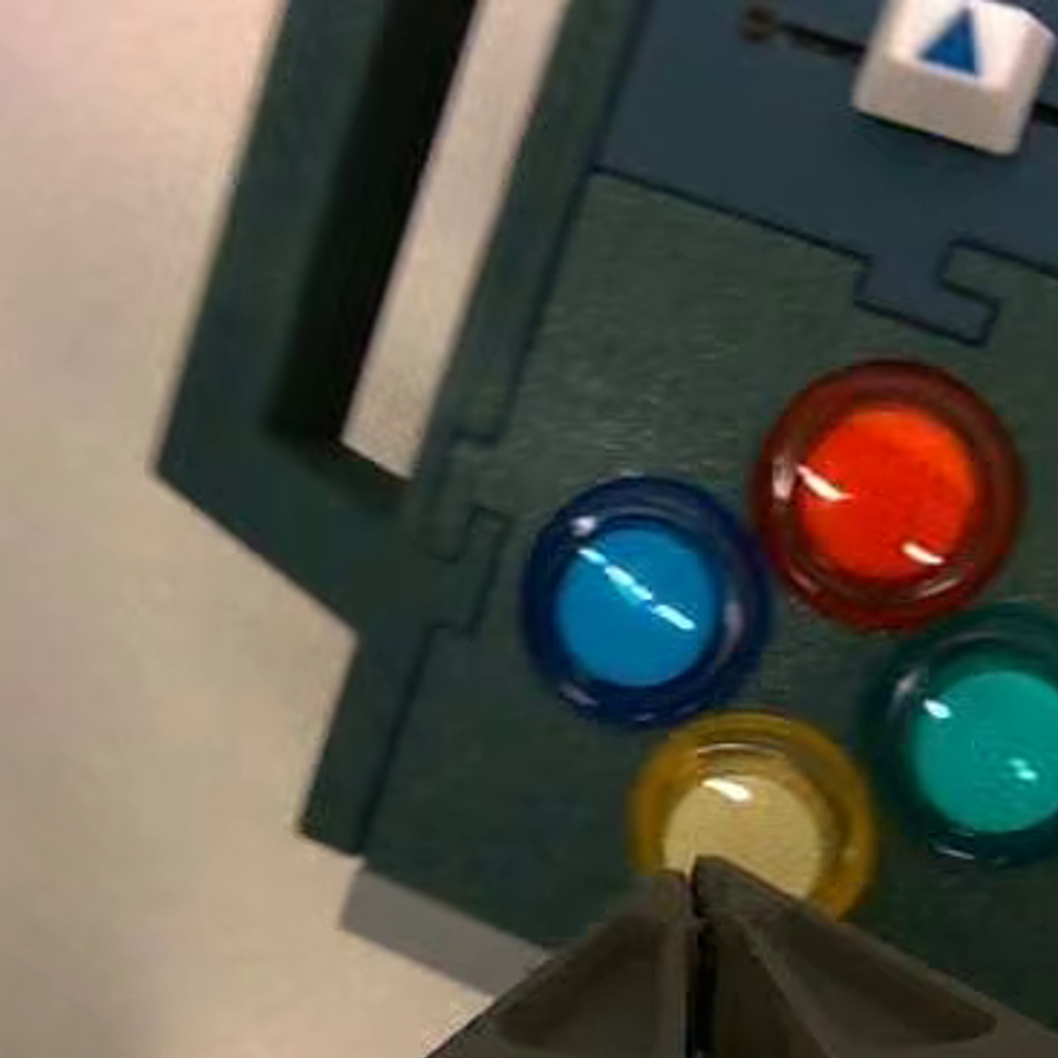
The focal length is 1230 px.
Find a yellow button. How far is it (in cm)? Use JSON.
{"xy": [750, 811], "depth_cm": 15.6}
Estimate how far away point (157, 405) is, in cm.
26.7
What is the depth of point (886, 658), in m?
0.157
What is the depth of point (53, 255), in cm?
26.7
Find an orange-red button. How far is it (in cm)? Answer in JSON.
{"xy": [883, 491], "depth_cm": 14.7}
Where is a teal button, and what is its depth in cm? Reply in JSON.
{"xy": [996, 739], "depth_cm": 14.7}
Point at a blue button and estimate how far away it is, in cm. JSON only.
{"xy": [641, 598], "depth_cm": 15.4}
